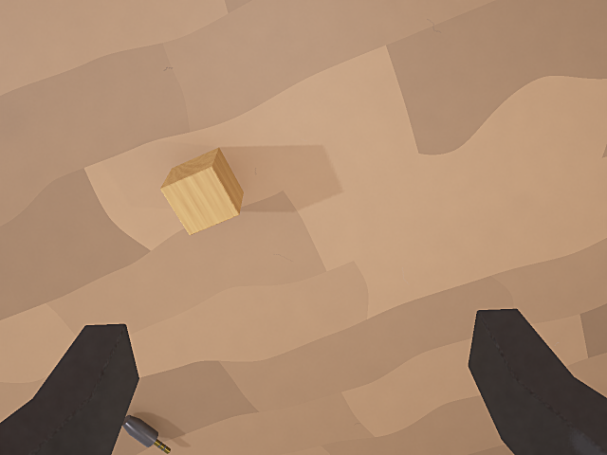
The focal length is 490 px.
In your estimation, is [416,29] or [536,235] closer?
[416,29]

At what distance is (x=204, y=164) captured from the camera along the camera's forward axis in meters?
0.199

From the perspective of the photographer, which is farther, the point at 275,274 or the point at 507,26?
the point at 275,274

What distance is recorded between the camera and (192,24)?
0.190 meters

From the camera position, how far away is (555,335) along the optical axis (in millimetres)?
268

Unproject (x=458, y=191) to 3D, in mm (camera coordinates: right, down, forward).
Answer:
(71, -16, 226)

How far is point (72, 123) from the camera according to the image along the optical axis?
207 millimetres

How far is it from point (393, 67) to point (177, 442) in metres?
0.247

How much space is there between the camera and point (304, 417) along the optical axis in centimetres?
29.3

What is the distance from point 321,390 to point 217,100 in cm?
17.2

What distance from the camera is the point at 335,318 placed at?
0.259 meters

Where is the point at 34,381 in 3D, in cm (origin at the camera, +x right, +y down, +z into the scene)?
(-14.9, 8.6, 27.4)

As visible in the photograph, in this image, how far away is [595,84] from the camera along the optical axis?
20.5 cm

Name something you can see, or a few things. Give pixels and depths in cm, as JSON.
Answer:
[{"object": "cube", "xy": [203, 191], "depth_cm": 19.7}, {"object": "plug", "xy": [143, 433], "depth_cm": 28.3}]

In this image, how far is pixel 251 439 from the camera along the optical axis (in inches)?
11.84

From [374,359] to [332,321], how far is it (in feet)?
0.118

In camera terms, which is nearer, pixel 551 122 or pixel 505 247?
pixel 551 122

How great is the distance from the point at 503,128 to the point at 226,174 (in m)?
0.120
